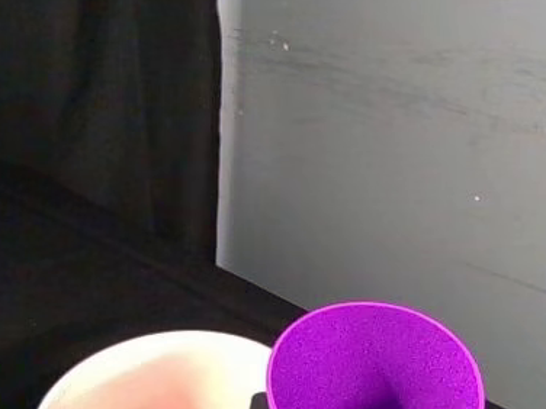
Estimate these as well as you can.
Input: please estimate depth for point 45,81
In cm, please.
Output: 80.8 cm
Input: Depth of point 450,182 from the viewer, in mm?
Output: 723 mm
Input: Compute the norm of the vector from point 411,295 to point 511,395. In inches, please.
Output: 7.4 in
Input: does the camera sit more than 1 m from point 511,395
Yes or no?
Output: no
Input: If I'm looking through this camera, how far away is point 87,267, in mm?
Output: 567 mm
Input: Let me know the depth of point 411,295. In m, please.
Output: 0.814 m
